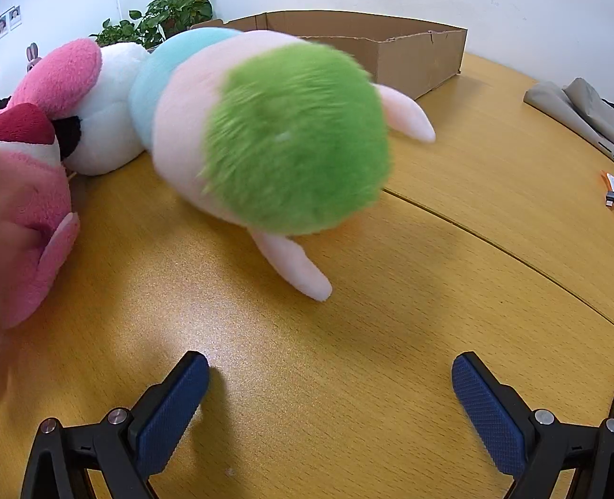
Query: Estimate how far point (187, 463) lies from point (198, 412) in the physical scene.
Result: 0.9 inches
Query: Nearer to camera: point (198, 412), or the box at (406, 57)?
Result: point (198, 412)
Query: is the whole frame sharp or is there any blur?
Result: Some blur, mostly on the nearer toys
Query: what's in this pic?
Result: A two-jawed gripper is over a wooden table with several plush toys on the left and centre, a cardboard box behind them and a grey fabric-like item on the right.
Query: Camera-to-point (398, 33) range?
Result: 13.7 inches
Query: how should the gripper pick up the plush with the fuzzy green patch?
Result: Gentle squeeze around its soft body
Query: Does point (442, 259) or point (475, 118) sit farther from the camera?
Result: point (475, 118)
